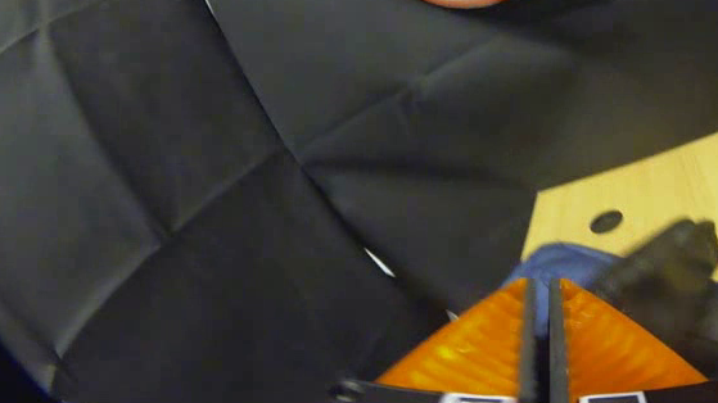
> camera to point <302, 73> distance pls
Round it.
Point <302, 73> sits about 65cm away.
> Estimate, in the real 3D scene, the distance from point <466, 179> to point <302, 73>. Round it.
36cm or so.
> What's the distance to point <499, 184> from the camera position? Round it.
It's about 73cm away.
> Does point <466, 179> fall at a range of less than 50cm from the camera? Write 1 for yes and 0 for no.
0
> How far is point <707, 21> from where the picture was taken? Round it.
34cm or so.
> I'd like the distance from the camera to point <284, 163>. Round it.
72cm or so.
